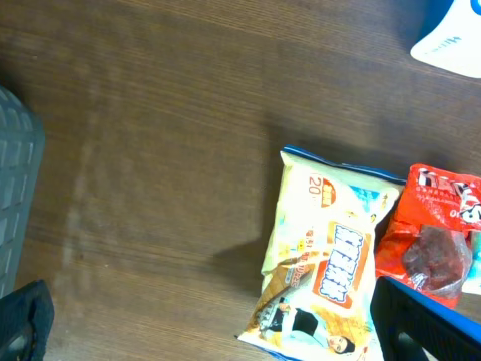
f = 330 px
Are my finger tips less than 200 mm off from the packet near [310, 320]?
no
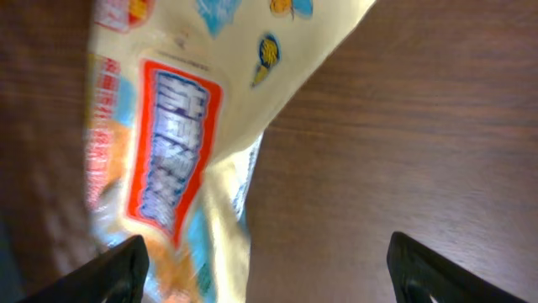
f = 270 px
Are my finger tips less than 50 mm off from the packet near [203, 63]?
no
